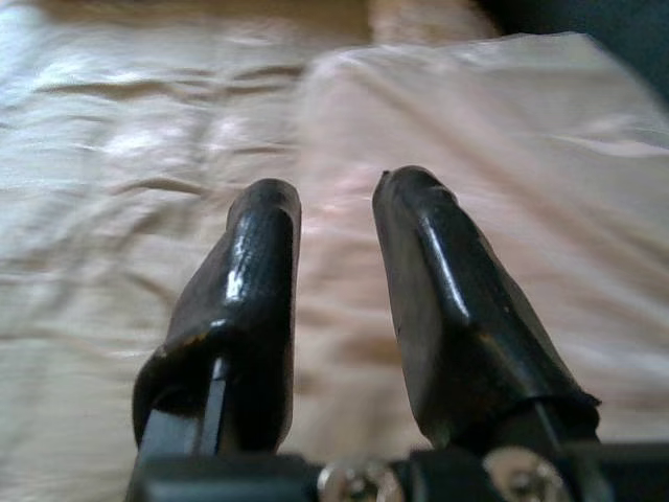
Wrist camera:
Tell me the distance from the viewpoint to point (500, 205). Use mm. Around 326 millimetres.
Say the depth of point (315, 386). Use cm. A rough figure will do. Around 25 centimetres.
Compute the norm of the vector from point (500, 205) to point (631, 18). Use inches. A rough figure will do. Around 13 inches.
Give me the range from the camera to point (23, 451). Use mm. Around 339 millimetres.
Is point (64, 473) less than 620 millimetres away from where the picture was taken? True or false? True.
